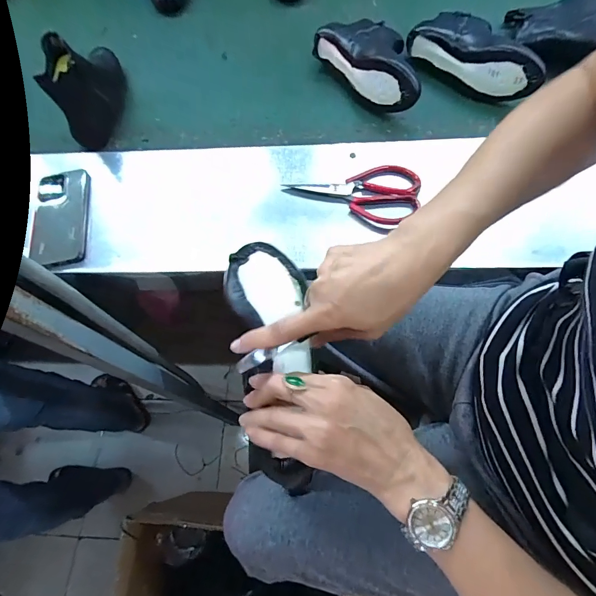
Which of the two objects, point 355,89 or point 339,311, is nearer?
point 339,311

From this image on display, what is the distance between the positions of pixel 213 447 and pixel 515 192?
1099 mm

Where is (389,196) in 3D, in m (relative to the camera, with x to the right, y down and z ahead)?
(0.136, -0.150, 0.539)

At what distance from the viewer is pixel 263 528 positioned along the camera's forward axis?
39.0 centimetres

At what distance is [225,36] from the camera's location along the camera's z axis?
0.783m

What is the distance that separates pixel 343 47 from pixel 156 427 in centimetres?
114.9

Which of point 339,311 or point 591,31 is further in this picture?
point 591,31

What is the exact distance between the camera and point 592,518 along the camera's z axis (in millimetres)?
304

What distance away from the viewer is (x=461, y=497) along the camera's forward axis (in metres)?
0.239

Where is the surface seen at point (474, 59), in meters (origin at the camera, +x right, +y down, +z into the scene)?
(0.295, -0.399, 0.608)

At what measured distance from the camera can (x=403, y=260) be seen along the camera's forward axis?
264mm

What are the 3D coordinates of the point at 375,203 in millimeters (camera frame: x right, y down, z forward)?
(114, -140, 540)

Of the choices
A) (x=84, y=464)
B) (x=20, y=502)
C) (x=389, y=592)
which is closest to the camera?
(x=389, y=592)

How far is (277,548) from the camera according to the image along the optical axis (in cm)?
38.0

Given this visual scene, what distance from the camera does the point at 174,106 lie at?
71.0cm

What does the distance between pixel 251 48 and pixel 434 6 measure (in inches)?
22.84

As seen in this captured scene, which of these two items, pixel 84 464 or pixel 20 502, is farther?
pixel 84 464

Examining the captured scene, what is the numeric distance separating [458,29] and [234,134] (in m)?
0.428

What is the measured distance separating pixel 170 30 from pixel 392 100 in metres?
0.563

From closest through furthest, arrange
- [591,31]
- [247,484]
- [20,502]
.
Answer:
[247,484] → [591,31] → [20,502]

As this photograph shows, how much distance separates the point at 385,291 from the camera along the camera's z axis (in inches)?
10.55

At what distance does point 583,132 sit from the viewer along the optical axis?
0.266m

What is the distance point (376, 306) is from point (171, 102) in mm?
669
